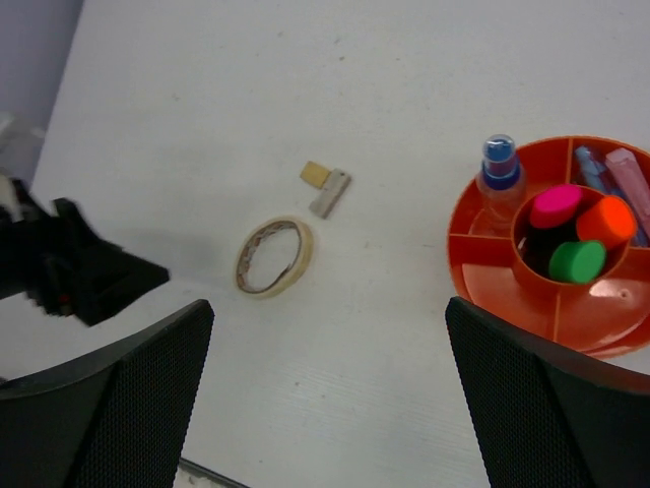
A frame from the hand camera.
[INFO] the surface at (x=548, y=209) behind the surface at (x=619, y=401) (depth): 6.7 inches
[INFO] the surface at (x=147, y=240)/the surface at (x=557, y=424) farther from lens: the surface at (x=147, y=240)
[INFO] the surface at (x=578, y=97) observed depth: 14.1 inches
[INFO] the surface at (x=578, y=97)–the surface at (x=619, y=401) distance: 15.1 inches
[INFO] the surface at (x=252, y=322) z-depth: 17.8 inches
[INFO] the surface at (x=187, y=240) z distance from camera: 20.3 inches
